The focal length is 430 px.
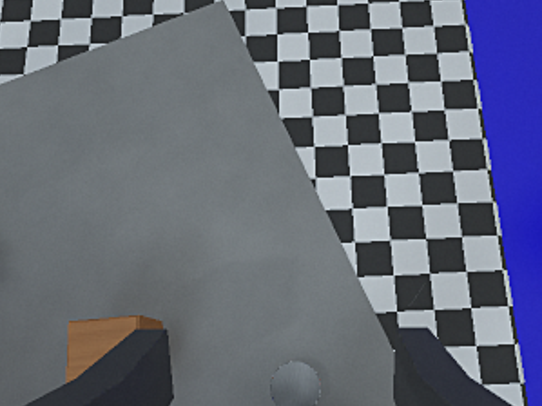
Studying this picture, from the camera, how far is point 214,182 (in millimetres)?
227

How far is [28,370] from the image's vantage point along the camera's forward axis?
0.20 meters

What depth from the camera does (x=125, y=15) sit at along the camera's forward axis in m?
0.27

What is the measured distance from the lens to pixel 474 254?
0.20 meters

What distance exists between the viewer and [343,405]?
0.590 feet
